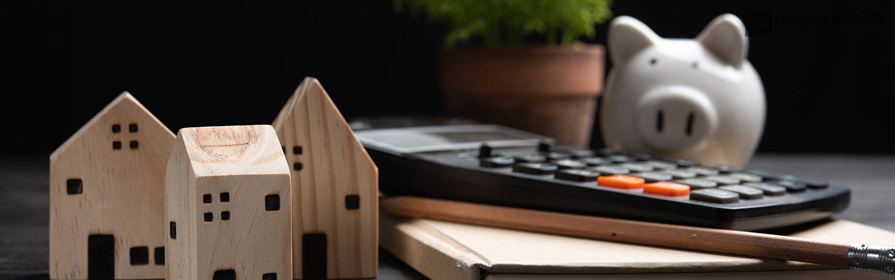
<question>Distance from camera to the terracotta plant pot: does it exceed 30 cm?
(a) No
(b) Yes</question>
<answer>b</answer>
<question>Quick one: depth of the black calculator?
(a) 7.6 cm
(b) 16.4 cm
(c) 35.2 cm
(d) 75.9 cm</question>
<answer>c</answer>
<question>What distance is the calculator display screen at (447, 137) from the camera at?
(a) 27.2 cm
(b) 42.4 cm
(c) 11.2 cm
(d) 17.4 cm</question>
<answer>b</answer>
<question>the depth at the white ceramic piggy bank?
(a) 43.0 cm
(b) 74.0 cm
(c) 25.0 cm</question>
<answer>a</answer>
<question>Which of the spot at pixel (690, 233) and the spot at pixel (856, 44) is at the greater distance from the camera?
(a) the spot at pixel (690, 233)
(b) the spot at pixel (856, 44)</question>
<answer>b</answer>
